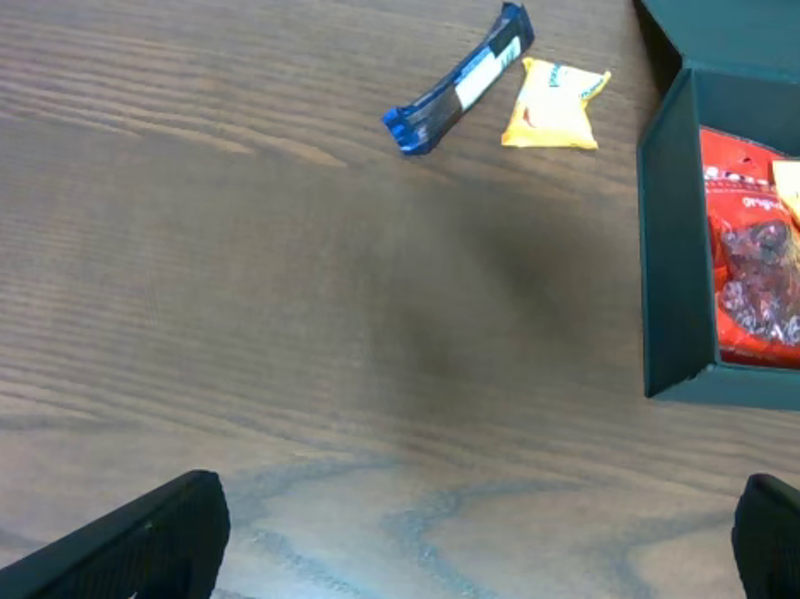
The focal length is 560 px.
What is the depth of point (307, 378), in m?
0.317
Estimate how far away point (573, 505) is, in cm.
30.5
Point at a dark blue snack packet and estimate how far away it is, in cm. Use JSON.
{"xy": [417, 122], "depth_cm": 35.3}
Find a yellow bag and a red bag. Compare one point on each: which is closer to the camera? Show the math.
Yellow bag: pixel (550, 125), depth ≈ 36.4 cm
Red bag: pixel (770, 308), depth ≈ 31.2 cm
Compare the depths: 31.2 < 36.4
Answer: red bag
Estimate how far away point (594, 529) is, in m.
0.302
